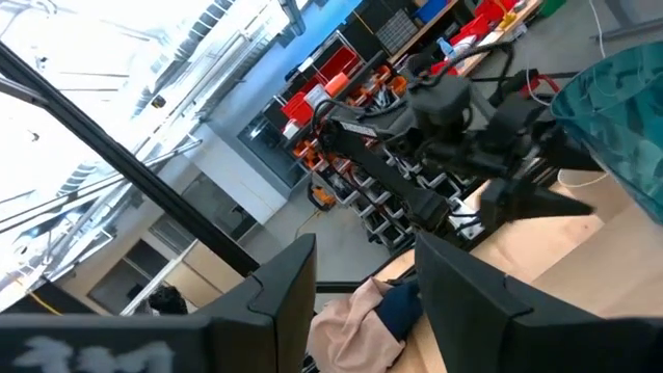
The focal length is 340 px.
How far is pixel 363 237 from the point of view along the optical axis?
344.8 cm

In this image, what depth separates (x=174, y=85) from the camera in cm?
439.3

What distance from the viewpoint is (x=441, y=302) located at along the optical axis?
0.277 feet

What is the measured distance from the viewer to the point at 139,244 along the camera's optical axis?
453.9 cm

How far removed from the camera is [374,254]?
2996mm

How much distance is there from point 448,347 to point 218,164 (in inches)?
224.43

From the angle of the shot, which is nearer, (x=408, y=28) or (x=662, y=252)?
(x=662, y=252)

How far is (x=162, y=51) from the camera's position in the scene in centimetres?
398.9

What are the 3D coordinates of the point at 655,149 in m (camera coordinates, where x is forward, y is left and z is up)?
(0.276, -0.269, 0.031)

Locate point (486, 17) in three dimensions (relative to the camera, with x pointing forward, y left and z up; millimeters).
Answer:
(2323, -1080, 1178)

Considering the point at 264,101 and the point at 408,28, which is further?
the point at 264,101

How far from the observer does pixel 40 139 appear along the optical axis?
10.601 ft

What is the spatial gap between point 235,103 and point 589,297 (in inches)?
208.59

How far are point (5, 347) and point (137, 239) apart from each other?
17.264 ft

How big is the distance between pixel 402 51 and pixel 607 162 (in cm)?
423.9

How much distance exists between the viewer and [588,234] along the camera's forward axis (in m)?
0.54

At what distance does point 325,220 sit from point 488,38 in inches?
126.80

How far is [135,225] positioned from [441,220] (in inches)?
190.43

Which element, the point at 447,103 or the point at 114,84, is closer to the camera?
the point at 447,103

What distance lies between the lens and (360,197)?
2.46 metres

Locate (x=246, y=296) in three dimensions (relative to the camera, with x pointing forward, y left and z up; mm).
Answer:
(64, 16, -21)

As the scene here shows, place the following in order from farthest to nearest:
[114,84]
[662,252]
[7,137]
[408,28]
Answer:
[408,28] > [114,84] > [7,137] > [662,252]

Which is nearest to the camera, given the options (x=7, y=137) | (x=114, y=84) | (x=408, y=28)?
(x=7, y=137)
